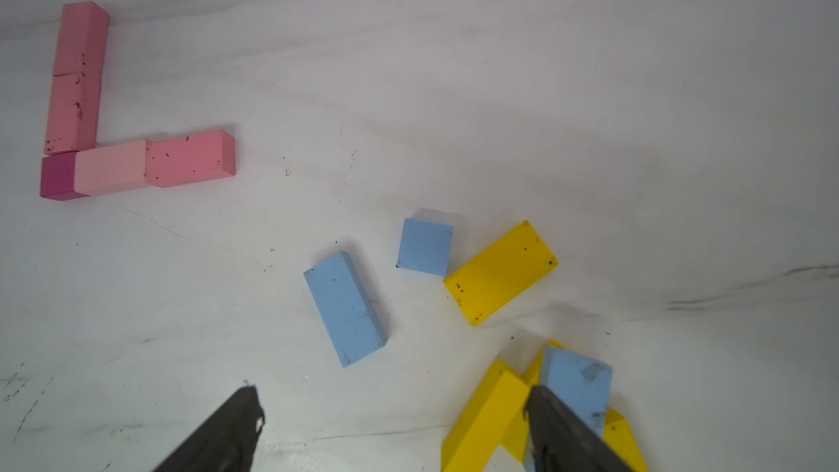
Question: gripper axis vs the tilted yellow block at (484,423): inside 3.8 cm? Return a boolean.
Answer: False

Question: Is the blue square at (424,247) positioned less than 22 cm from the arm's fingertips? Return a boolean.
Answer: True

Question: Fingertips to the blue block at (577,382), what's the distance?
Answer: Looks like 12 cm.

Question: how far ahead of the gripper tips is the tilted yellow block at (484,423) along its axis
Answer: 4 cm along the approach axis.

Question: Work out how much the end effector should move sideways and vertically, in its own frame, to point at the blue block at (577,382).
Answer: You'd move 9 cm right and 5 cm down.

